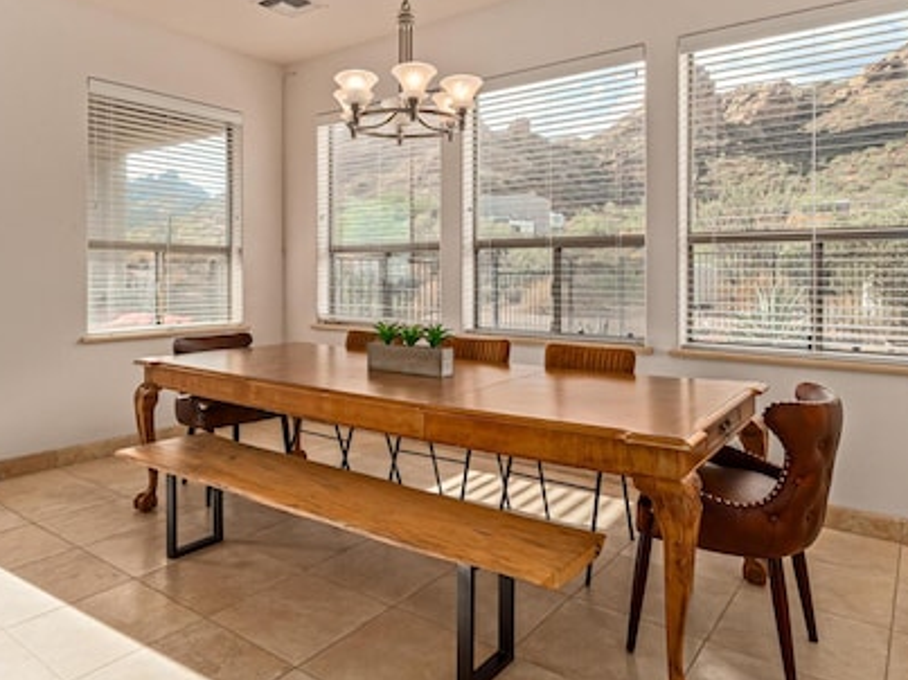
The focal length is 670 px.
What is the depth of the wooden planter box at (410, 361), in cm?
282.4
